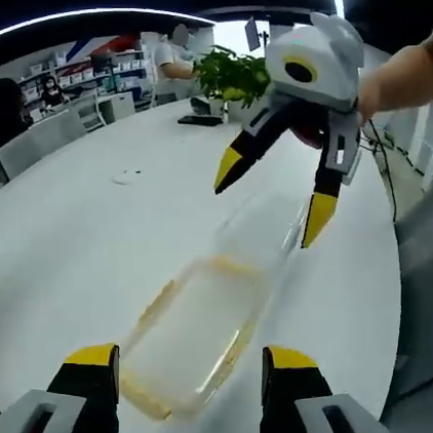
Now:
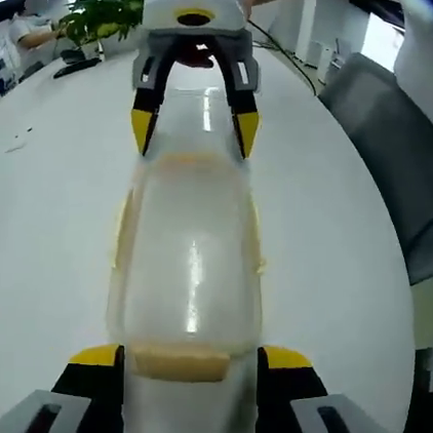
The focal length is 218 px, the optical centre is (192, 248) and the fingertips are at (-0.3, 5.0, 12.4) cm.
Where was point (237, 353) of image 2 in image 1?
[183, 410]
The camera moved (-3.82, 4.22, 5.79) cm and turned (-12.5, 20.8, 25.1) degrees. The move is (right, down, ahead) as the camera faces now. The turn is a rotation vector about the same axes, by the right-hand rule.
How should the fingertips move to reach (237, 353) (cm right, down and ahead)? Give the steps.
Match in image 1: (183, 410)
Lens distortion: too large to triangulate
Depth ≈ 13.9 cm
Right of the camera ≈ 3.2 cm
Down from the camera ≈ 7.4 cm
Offset = (right, down, depth) - fingertips = (3.2, 7.4, 13.9) - (-0.3, 5.0, 12.4) = (3.5, 2.4, 1.5) cm
Between the fingers? no
